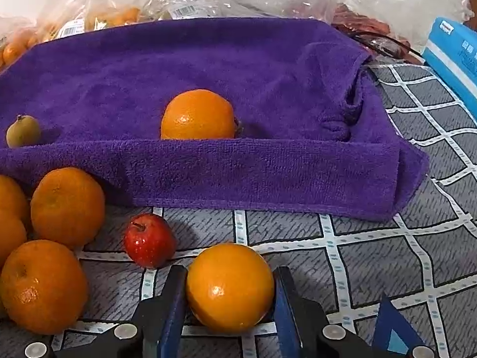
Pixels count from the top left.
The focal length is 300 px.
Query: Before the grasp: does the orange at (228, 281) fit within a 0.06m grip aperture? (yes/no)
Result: yes
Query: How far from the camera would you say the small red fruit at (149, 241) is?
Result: 0.13m
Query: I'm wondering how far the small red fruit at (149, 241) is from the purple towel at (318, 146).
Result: 0.09m
